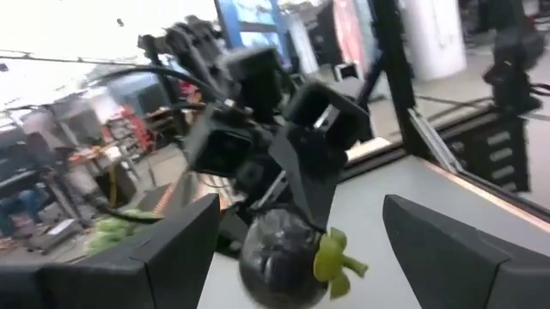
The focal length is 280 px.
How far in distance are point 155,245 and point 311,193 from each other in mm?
124

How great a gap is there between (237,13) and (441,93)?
3.125m

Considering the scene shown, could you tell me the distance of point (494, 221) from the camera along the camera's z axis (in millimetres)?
357

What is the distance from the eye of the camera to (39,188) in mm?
3374

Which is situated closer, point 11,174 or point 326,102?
point 326,102

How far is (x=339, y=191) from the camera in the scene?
0.564 metres

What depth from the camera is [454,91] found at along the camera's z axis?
3179 millimetres

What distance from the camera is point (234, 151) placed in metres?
0.242

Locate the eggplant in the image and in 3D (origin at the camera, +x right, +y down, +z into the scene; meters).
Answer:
[279, 257], at (0.001, 0.053, 0.148)

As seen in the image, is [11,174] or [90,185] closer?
[11,174]

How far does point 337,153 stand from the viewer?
21.4 centimetres

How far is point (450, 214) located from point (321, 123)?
0.987 ft

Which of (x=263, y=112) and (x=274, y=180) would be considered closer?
(x=274, y=180)

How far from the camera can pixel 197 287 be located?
8.5 cm

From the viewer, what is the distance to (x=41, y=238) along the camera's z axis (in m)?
3.322

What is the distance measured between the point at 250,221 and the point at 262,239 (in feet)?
0.273

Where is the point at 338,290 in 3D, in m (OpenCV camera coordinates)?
(0.033, 0.072, 0.150)

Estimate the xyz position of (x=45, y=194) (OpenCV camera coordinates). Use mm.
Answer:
(-2892, 465, 3429)
